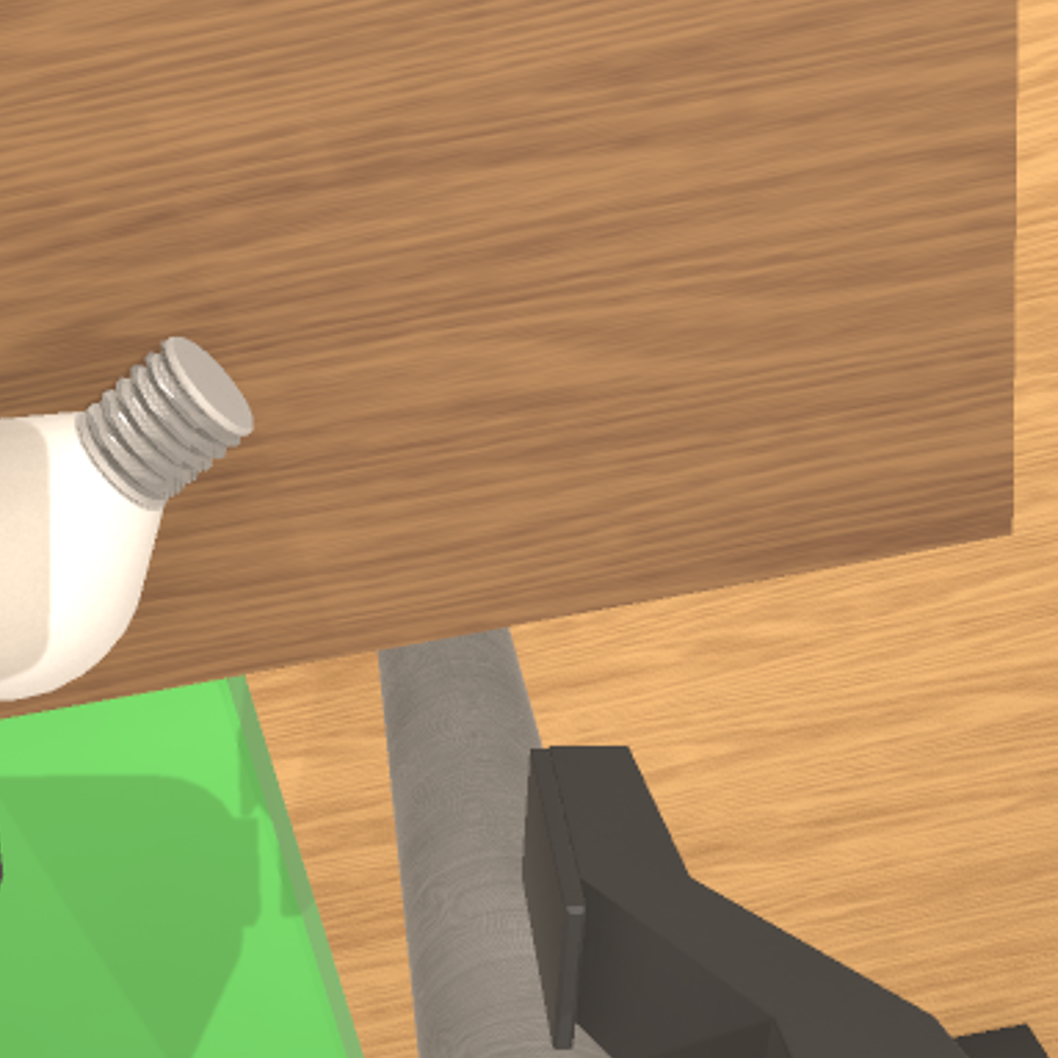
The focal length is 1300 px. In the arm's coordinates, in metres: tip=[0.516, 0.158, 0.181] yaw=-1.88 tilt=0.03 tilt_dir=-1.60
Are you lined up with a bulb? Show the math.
Bulb: at (40, 529)
Spot straight below the gripper: (278, 387)
Error right in the image ~ -0.045 m
Error up in the image ~ -0.009 m
Image right, in the arm's axes = (cos(yaw), sin(yaw)) = (cos(-1.88), sin(-1.88)) = (-0.304, -0.953)
Image up, in the arm's axes = (-sin(yaw), cos(yaw)) = (0.953, -0.304)
Move = error right * image right + error up * image up = -0.045 * (-0.304, -0.953) + (-0.009) * (0.953, -0.304) = (0.005, 0.046) m
Target = tip + move = (0.516, 0.158) + (0.005, 0.046) = (0.521, 0.204) m
Length of the move = sqrt(0.005**2 + 0.046**2) = 0.046 m
Lined up (within 0.02 m)? 0.046 >= 0.02, so no
